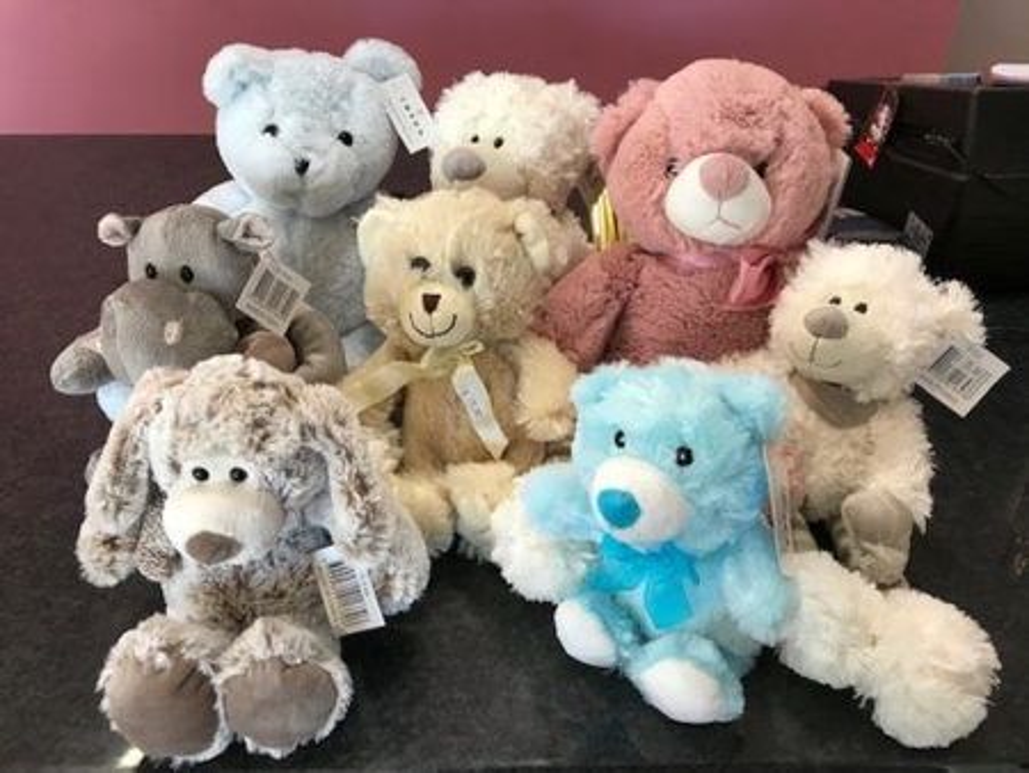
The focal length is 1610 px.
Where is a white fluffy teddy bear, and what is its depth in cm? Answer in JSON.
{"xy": [863, 392], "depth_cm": 103.6}
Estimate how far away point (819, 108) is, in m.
1.066
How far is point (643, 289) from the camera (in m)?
1.102
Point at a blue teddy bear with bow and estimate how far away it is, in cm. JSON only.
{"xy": [668, 534], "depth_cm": 89.3}
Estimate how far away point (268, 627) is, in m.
0.897
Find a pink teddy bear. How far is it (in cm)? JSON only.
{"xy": [698, 213], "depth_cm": 103.8}
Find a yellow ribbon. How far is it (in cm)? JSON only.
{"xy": [405, 373], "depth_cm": 107.5}
